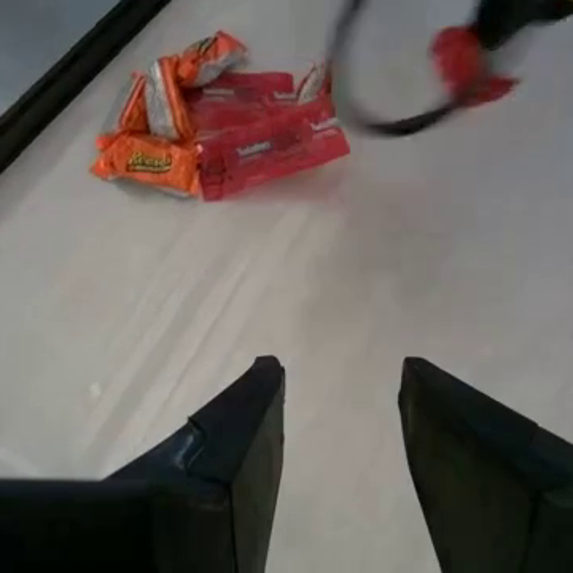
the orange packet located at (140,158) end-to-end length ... 7 centimetres.
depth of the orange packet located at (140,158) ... 37 centimetres.
